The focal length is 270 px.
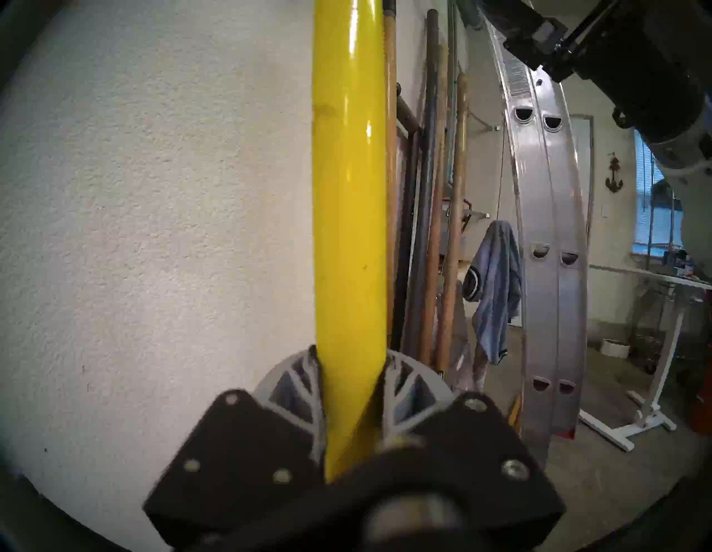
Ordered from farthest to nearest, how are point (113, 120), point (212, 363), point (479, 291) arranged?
1. point (479, 291)
2. point (212, 363)
3. point (113, 120)

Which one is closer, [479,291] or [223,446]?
[223,446]

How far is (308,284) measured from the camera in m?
0.42

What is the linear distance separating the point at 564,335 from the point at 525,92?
55.0 centimetres

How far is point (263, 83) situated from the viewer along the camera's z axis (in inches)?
11.55

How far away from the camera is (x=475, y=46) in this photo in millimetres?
1882

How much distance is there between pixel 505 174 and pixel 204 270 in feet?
9.60

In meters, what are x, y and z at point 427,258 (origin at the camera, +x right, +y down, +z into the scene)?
(0.183, -0.040, 0.660)

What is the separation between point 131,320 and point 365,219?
0.773ft

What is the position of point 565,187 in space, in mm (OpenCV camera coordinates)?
(455, -188, 521)

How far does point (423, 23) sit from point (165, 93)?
841 millimetres

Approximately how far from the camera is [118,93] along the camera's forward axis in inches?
6.64

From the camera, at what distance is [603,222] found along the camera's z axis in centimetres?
204.5

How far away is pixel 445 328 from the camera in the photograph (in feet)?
2.21

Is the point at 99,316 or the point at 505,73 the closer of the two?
the point at 99,316

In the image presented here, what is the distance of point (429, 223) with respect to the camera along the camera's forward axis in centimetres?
66.9

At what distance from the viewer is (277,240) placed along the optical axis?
1.169 ft

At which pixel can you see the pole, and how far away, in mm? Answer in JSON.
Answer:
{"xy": [348, 231], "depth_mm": 96}
